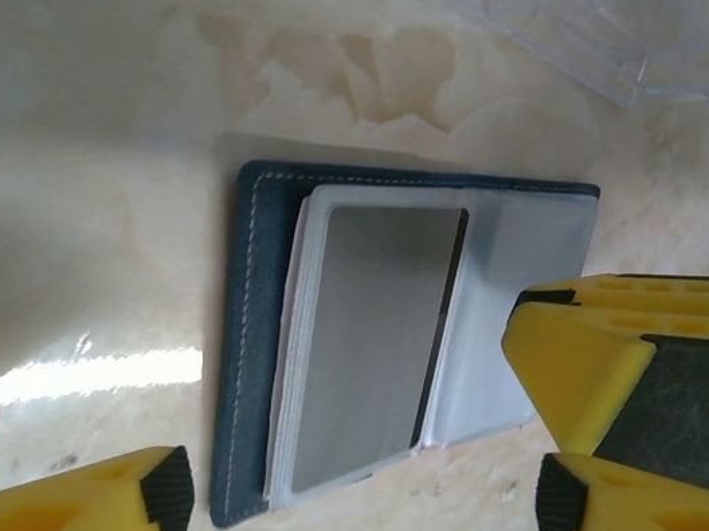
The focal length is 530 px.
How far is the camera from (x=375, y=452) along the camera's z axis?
170 millimetres

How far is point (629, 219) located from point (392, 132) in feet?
0.511

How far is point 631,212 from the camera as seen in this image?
0.246 meters

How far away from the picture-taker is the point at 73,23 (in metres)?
0.096

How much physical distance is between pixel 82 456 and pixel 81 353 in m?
0.027

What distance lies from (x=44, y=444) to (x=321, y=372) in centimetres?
6.7

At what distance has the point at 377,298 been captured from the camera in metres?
0.149

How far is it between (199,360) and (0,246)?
51mm

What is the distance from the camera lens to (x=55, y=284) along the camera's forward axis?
108 millimetres

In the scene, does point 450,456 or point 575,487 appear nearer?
point 575,487

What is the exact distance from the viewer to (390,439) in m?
0.172

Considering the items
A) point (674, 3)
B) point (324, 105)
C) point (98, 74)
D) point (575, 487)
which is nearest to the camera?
point (575, 487)

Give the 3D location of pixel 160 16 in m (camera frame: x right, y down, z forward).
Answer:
(-0.038, -0.049, 0.105)

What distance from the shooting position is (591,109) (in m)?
0.202

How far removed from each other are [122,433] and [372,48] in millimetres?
114

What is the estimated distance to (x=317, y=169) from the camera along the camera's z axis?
12.9 centimetres

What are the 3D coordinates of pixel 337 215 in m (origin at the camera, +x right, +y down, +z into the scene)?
(-0.004, -0.012, 0.130)

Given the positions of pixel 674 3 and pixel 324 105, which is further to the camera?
pixel 674 3

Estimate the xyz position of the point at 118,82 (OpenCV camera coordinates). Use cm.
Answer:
(-4.6, -3.6, 10.4)

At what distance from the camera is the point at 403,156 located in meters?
0.152

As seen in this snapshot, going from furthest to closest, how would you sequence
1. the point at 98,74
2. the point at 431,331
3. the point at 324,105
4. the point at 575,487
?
the point at 431,331
the point at 324,105
the point at 98,74
the point at 575,487

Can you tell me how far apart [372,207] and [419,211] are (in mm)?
18

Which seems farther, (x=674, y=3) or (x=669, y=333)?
(x=674, y=3)
